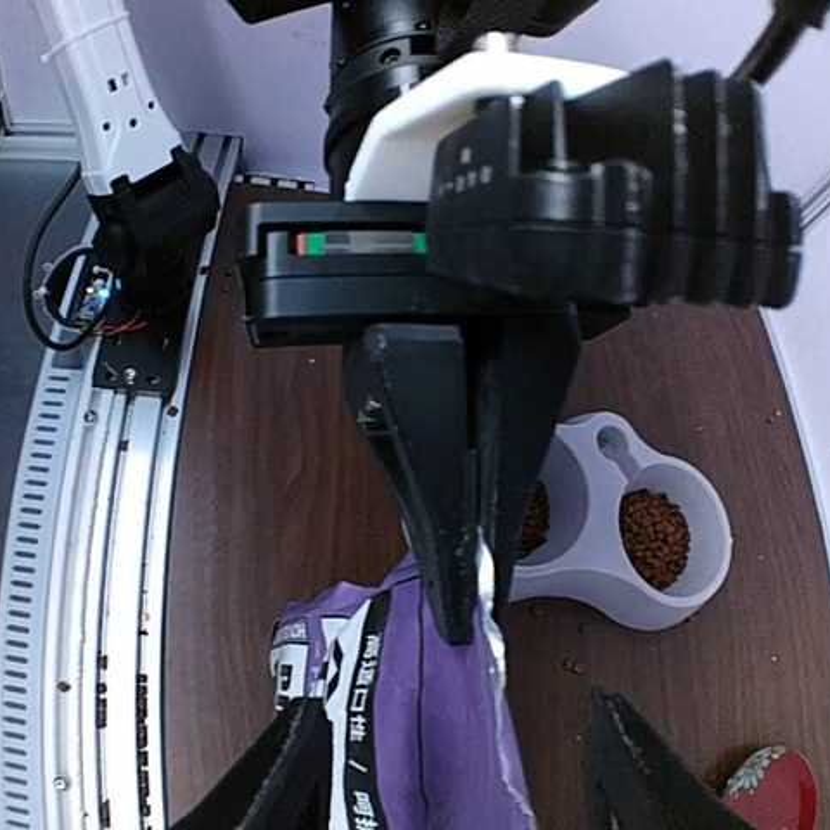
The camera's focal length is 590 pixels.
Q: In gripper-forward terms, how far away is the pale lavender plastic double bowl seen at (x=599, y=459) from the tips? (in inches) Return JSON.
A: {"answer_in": 14.2}
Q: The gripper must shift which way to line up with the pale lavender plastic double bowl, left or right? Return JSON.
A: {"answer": "right"}
